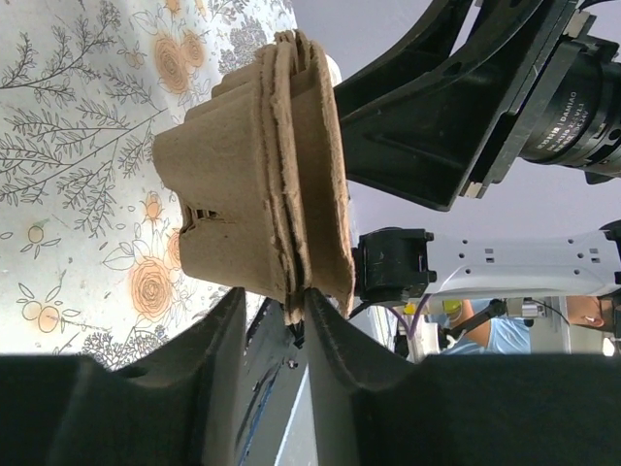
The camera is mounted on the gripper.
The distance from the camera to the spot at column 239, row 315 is 0.125 m.
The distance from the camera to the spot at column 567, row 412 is 0.033 m.
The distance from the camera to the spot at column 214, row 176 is 0.145 m.
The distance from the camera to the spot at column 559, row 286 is 0.465 m.
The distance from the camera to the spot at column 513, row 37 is 0.179 m.
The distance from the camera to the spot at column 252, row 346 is 0.392 m.
